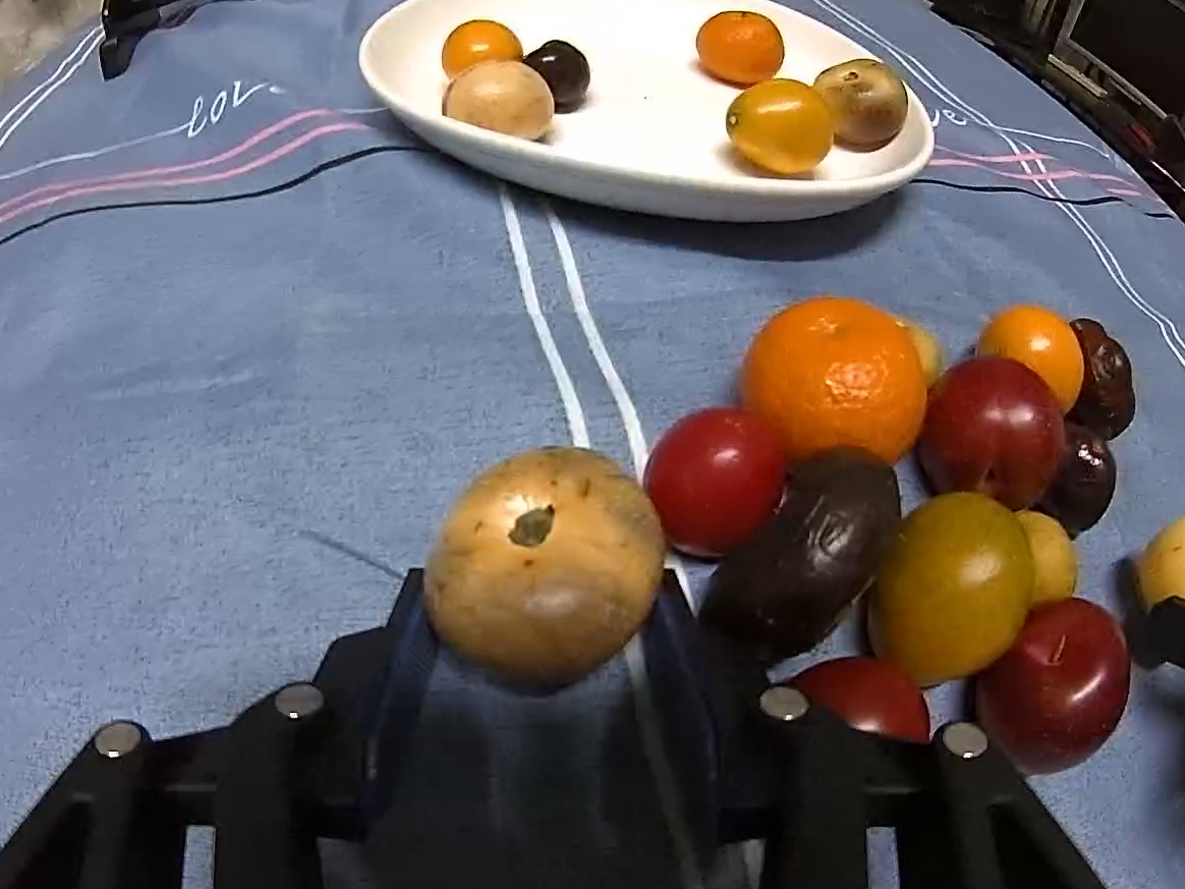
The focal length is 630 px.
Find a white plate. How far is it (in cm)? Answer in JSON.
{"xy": [649, 143], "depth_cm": 22.8}
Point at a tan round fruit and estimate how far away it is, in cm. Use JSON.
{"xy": [547, 557], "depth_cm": 10.2}
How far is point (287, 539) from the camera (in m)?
0.132
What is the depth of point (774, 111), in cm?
19.3
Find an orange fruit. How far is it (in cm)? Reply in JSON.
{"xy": [835, 373], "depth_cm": 12.3}
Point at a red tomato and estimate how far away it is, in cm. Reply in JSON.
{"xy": [875, 695], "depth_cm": 9.1}
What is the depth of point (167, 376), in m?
0.158
